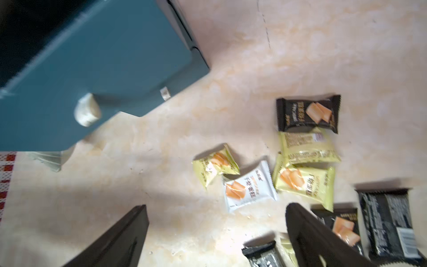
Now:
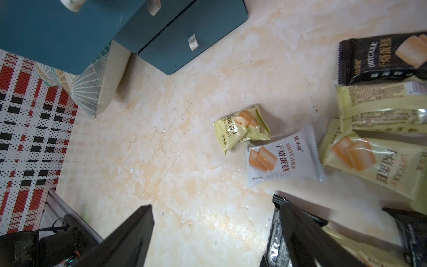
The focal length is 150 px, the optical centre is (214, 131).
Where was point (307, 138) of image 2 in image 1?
[264, 170]
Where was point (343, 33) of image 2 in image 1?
[277, 92]
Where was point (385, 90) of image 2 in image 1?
[303, 138]
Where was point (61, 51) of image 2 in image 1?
[52, 137]
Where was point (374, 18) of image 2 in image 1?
[293, 84]
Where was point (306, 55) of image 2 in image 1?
[256, 106]
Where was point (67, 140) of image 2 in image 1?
[3, 192]
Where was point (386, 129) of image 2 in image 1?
[307, 162]
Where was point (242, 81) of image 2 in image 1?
[211, 124]
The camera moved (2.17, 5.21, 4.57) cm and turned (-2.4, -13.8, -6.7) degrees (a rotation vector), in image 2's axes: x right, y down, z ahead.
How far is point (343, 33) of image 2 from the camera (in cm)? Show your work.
Same point in image 1: (277, 92)
Lens distortion: small, but non-square pixels can throw off triangulation
Depth: about 18.0 cm
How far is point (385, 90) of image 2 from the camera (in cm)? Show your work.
Same point in image 1: (303, 138)
Lens distortion: small
Without the rotation = (303, 138) rotated by (2.4, 13.8, 6.7) degrees = (359, 147)
Disparity in y = 147 - 90 = 57 px
Pixels from centre = 147 - 131 = 16 px
Depth = (focal length * move down - pixels from centre * move ahead) / disparity = (150 * 5.21 - 16 * 4.57) / 57 = (781.5 - 73.12) / 57 = 708.38 / 57 = 12.4 cm
